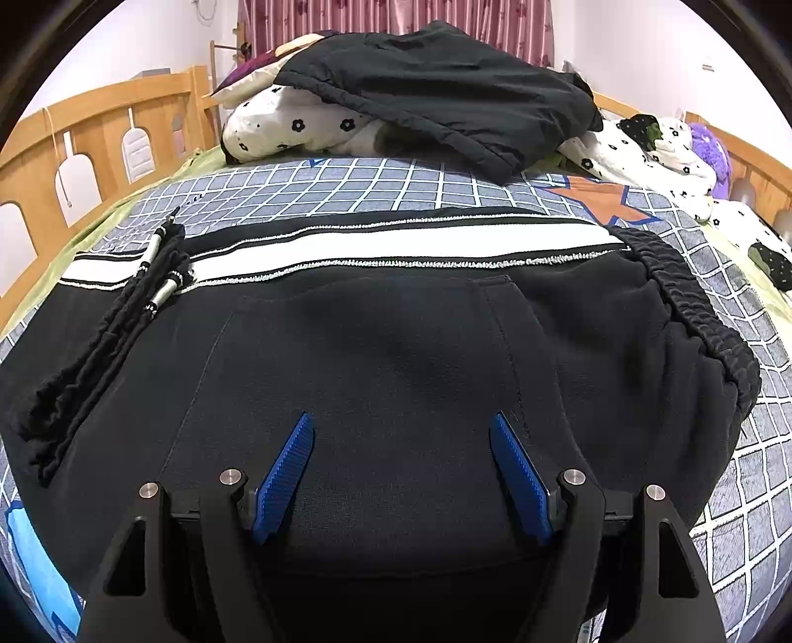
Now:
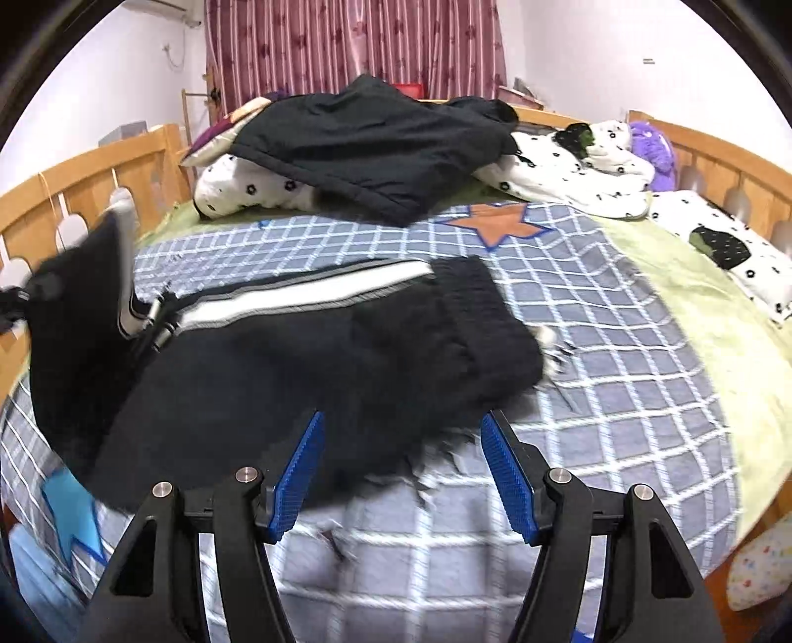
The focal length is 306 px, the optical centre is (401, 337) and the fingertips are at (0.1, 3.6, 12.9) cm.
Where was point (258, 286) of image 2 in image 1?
[338, 226]
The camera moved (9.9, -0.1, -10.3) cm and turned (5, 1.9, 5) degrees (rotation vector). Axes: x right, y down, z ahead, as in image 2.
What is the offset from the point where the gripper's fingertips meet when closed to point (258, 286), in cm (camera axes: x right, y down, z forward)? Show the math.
Same point in image 1: (338, 226)
Lens distortion: too large to triangulate
Estimated depth ≈ 31.8 cm
Right of the camera ≈ -16.3 cm
Down from the camera ≈ -5.8 cm
From the fingertips = (right, down, depth) - fingertips = (-16.3, -5.8, 31.8) - (0.1, 3.6, 12.9) = (-16.4, -9.4, 18.9) cm
Between the fingers? no
